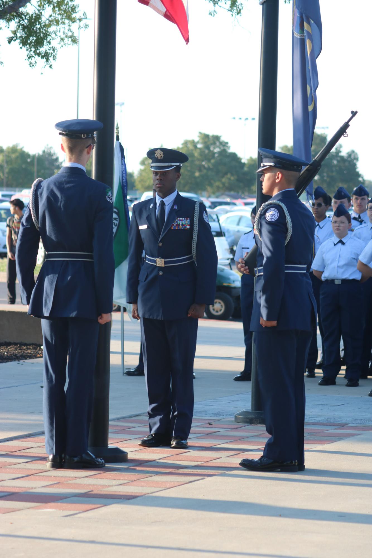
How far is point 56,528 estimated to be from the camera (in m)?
7.53

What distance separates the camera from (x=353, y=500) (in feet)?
28.6

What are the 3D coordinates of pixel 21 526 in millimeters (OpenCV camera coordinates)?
(-782, 1174, 7607)

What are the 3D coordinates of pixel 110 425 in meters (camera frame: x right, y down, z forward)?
(-0.60, 1.17, 12.75)

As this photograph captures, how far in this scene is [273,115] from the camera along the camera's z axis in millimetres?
13149

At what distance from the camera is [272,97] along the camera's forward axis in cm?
1315

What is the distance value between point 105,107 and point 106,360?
1.65 metres

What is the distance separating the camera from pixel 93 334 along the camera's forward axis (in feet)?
32.8

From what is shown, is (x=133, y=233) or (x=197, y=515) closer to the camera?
(x=197, y=515)

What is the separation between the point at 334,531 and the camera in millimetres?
7629

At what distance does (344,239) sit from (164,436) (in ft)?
23.3

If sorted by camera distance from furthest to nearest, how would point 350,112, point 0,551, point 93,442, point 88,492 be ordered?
point 350,112 > point 93,442 > point 88,492 > point 0,551

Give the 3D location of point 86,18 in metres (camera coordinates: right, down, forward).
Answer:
(-1.62, -4.24, 26.14)

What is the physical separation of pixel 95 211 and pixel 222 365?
1017 cm

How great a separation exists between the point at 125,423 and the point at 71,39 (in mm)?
12691

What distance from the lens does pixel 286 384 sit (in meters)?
10.1

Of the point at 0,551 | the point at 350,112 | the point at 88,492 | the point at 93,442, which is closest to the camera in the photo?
the point at 0,551

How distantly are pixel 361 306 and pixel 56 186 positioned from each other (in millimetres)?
8659

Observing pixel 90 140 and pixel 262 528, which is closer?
pixel 262 528

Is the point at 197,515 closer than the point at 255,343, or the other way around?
the point at 197,515

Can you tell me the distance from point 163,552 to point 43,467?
3.12 m

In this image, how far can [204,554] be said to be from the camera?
22.8 feet

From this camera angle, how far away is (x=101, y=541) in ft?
23.7
